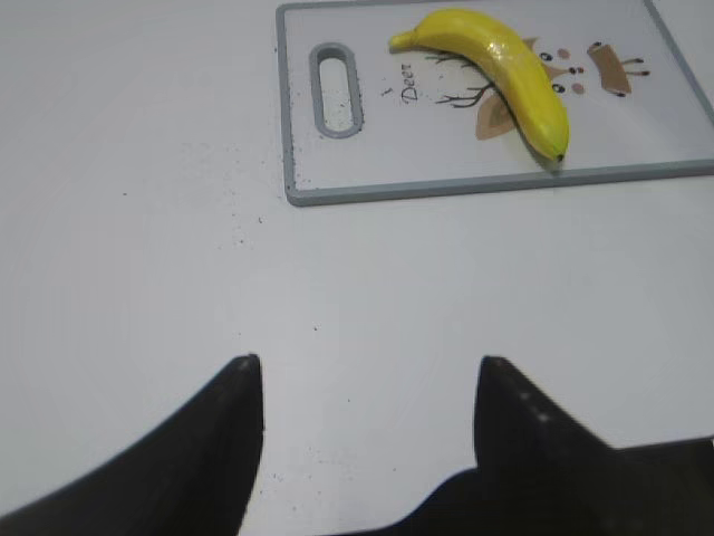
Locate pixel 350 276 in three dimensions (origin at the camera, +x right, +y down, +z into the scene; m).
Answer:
(-0.006, 0.017, 0.388)

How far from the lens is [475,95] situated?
467 mm

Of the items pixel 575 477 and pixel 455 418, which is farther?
pixel 455 418

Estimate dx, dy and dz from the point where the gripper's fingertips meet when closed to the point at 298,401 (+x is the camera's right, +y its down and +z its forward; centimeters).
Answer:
(-4.0, 6.1, 22.3)

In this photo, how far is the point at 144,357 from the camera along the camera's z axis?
1.179ft

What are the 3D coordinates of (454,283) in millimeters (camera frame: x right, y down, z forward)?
(67, 22, 385)

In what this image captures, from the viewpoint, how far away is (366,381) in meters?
0.35

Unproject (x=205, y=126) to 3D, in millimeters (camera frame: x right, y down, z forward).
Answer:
(-129, -105, 461)

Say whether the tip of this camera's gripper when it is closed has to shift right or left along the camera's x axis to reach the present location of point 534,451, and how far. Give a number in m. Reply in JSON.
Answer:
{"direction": "right", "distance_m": 0.025}

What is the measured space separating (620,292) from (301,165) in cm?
25.1

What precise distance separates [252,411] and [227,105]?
1.336 feet

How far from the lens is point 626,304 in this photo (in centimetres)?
37.5

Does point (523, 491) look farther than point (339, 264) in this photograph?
No

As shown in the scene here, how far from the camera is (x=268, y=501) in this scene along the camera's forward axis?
31.5 centimetres

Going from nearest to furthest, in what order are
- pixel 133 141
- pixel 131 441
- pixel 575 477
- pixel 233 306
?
pixel 575 477 < pixel 131 441 < pixel 233 306 < pixel 133 141

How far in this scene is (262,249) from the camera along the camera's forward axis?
1.312ft

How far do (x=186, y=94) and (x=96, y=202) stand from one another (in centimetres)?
12.6

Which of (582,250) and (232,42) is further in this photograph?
(232,42)

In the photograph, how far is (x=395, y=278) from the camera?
0.39 m

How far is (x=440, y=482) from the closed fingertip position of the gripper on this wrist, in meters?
0.23

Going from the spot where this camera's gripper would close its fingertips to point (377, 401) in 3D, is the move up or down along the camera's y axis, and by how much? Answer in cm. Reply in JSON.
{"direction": "down", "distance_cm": 6.1}

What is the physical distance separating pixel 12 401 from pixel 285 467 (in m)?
0.18

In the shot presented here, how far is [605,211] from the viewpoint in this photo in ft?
1.36

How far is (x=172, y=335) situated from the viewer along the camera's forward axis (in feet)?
1.20

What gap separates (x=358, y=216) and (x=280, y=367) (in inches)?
5.09

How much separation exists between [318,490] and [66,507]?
0.900ft

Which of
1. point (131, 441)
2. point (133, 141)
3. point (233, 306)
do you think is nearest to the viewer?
point (131, 441)
